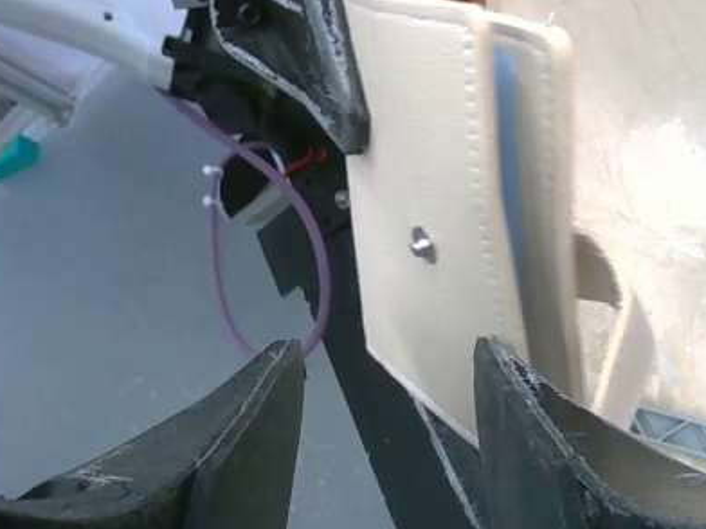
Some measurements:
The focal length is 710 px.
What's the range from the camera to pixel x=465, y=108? 120 millimetres
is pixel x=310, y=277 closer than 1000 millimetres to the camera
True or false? True
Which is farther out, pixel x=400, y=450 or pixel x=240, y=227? Pixel x=240, y=227
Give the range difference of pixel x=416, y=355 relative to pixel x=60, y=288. -523 millimetres
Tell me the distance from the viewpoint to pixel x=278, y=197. 560 millimetres
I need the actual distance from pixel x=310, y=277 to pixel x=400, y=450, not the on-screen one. 147 millimetres
